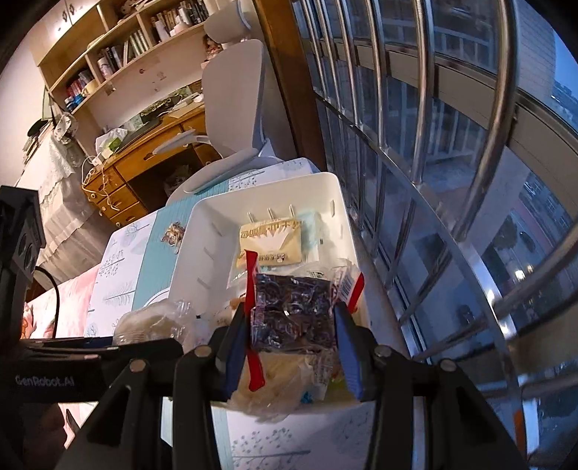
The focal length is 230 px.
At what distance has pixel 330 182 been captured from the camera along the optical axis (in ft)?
1.150

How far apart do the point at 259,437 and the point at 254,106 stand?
77.1cm

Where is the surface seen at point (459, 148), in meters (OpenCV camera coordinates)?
(0.207, -0.109, 0.206)

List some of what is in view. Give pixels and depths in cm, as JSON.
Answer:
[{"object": "grey chair", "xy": [235, 92], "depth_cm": 65.7}]

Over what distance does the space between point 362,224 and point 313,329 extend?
2.330ft

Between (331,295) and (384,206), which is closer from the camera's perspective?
(331,295)

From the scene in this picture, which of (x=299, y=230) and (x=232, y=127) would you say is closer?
(x=299, y=230)

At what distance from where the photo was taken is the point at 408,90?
0.266 m

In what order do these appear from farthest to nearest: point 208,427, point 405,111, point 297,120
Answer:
point 297,120, point 405,111, point 208,427

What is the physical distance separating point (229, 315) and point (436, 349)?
1.299ft

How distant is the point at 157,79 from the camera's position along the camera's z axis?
110.1 cm

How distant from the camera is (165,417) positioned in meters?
0.233

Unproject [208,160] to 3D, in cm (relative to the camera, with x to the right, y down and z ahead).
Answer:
(-44.3, -41.2, 115.7)

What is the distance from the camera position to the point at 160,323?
13.1cm

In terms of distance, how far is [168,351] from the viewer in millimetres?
111

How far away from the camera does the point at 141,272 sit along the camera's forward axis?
1.448 ft

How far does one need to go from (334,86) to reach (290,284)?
584mm

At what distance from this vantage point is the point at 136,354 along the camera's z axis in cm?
9.1
